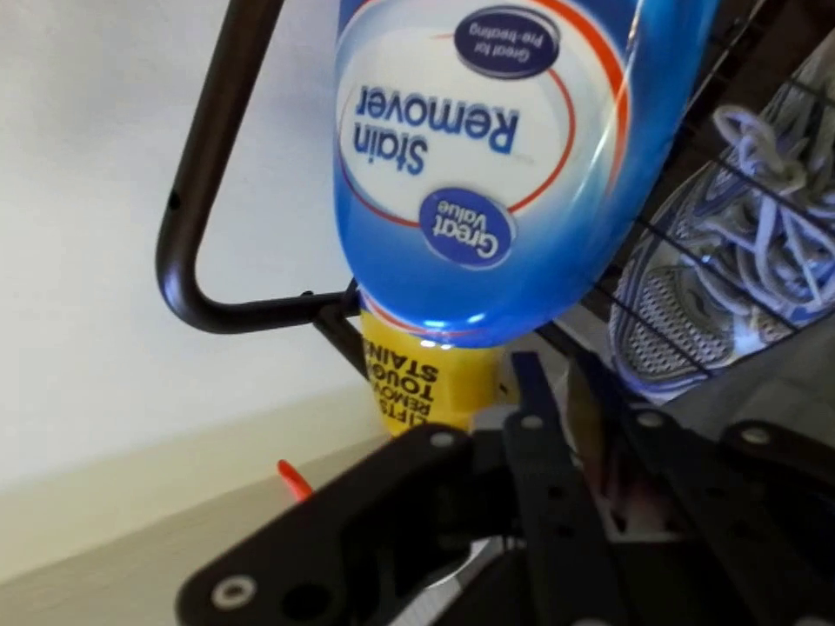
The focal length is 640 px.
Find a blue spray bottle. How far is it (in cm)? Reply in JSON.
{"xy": [511, 98], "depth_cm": 17.1}
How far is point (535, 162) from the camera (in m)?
0.173
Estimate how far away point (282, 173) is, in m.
0.696
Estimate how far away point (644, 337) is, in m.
0.346
